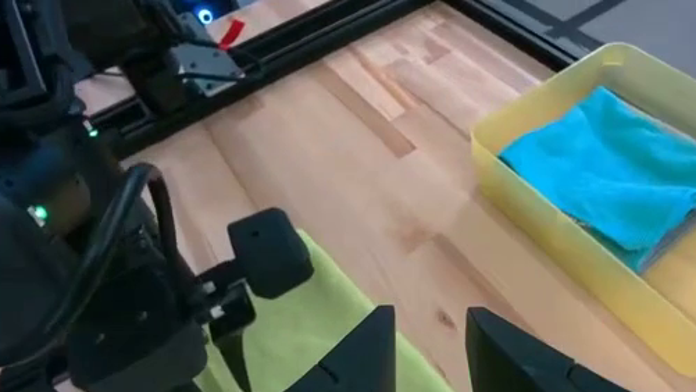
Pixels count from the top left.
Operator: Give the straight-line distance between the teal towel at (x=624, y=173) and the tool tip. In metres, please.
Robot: 0.334
